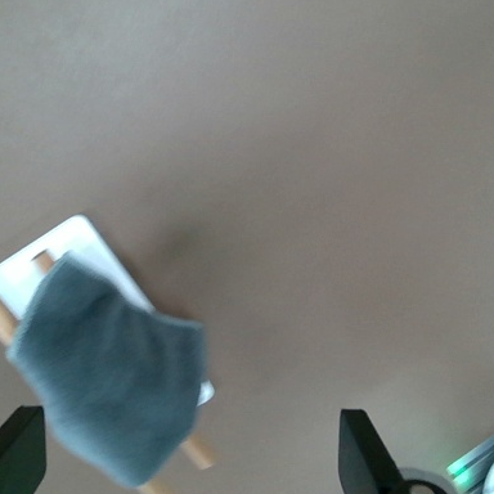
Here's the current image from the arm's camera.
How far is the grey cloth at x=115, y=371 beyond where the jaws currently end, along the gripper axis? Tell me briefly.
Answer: 8.7 in ahead.
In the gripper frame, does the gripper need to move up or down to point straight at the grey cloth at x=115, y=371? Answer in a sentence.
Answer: Move down.
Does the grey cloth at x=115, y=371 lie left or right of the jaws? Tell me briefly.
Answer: Should be left.
